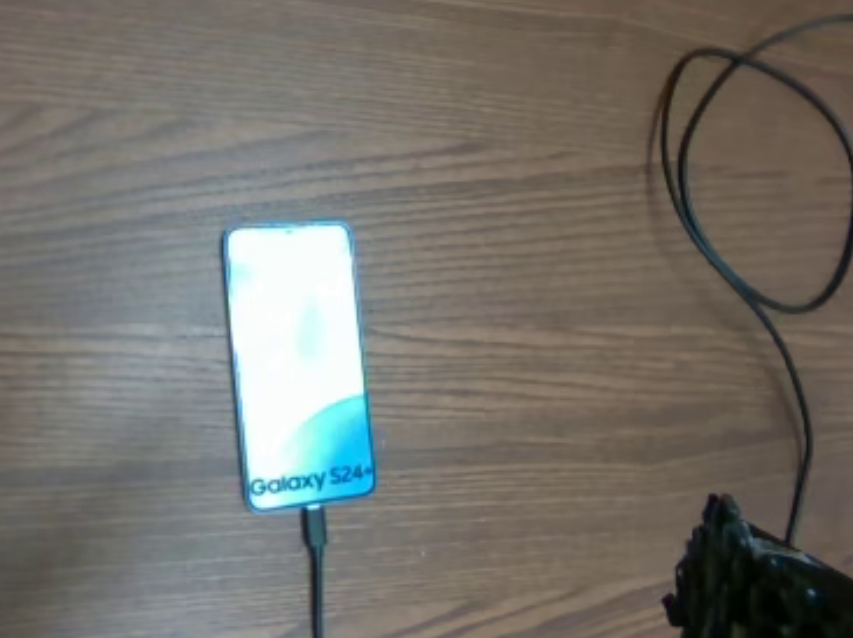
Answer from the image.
Operator: how far in front of the tool tip is the phone at (292, 259), along the approach
Tell me briefly.
Robot: 12.8 inches more.
Operator: I need to line up with the phone at (292, 259). How far sideways? Tell me briefly.
Robot: Best guess: 1.0 inches left.
